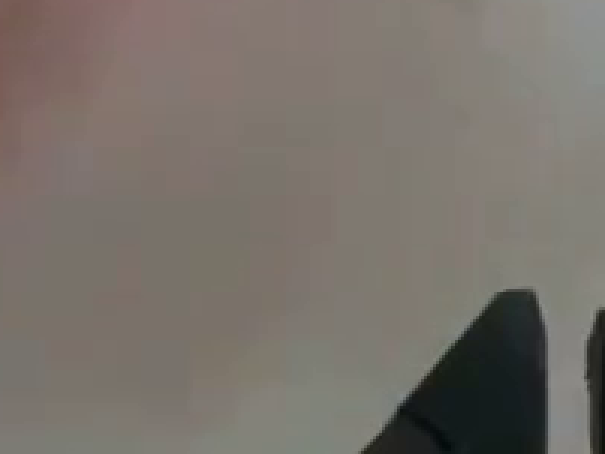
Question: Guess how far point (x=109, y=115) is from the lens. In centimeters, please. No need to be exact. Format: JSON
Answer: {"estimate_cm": 16}

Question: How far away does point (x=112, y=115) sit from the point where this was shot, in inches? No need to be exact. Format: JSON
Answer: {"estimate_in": 6}

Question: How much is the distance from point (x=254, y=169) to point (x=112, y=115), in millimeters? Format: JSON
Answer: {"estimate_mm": 23}

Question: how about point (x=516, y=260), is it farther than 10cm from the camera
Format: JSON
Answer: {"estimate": true}

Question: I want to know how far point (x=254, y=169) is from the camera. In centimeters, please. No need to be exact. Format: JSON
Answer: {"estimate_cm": 15}

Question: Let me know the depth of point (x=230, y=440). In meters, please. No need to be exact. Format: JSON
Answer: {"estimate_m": 0.16}

